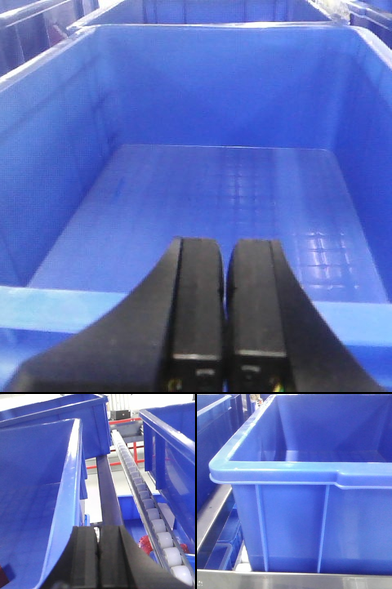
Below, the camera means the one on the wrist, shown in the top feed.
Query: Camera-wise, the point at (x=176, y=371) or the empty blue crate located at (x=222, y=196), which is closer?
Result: The point at (x=176, y=371)
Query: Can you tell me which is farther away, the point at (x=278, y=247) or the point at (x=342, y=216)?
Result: The point at (x=342, y=216)
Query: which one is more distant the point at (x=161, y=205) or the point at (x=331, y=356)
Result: The point at (x=161, y=205)
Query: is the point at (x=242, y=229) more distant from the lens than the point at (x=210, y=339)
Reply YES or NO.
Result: YES
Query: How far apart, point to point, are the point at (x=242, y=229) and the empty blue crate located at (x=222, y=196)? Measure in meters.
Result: 0.060 metres
